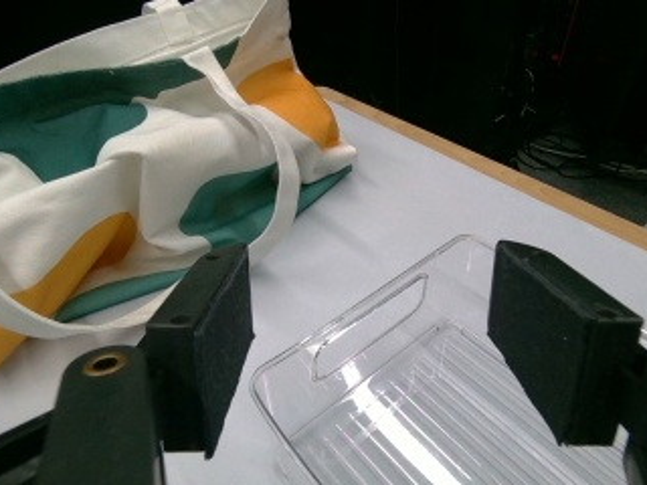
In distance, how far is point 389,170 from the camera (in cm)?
47.3

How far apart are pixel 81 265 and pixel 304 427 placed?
0.591 feet

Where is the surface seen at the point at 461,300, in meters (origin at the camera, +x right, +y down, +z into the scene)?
(0.104, 0.043, 0.326)

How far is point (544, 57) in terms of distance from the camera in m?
1.813

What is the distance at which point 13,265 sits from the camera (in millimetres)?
261

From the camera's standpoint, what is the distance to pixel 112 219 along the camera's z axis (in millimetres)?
294

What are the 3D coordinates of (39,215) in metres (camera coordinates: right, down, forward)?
(-0.166, -0.016, 0.261)

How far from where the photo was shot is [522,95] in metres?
1.795

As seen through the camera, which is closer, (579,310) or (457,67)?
(579,310)

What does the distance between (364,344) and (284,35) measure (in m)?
0.287

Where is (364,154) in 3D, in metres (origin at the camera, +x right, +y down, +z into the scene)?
(0.048, -0.100, 0.500)

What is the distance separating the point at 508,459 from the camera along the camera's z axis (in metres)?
0.235

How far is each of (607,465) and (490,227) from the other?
210 mm

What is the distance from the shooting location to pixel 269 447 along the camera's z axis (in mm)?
246

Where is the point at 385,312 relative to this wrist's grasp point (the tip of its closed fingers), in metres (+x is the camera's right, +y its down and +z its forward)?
(0.033, 0.044, 0.208)

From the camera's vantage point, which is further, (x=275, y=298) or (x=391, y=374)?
(x=275, y=298)

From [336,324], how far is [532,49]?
6.025ft

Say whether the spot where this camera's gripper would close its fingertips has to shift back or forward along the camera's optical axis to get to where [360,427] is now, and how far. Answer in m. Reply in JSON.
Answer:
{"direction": "forward", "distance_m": 0.141}

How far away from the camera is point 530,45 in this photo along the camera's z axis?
1638mm

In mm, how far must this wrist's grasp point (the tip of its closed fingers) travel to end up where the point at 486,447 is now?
186

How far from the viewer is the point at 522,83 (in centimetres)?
173.4

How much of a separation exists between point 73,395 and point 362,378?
23.5 cm

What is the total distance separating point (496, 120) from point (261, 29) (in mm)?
1504

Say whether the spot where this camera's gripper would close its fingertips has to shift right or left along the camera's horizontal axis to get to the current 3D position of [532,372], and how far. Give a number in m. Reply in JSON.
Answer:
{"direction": "right", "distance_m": 0.028}

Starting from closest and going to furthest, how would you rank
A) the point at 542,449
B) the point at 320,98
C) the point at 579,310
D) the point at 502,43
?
the point at 579,310 → the point at 542,449 → the point at 320,98 → the point at 502,43

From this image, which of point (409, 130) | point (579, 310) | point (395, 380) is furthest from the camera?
point (409, 130)
